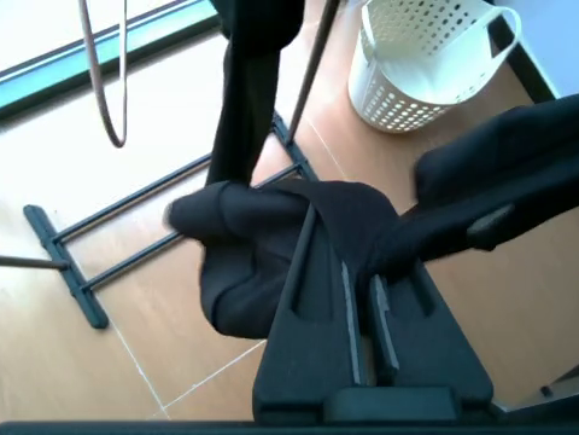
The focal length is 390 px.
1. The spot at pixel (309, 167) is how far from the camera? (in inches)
I'd estimate 49.2 inches.
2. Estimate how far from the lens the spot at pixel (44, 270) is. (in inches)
44.1 inches.
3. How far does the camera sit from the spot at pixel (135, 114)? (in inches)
About 47.9 inches from the camera.
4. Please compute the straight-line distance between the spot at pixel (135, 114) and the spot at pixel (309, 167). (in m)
About 0.547 meters.
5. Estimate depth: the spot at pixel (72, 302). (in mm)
Depth: 1119 millimeters.
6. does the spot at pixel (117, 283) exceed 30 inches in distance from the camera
Yes
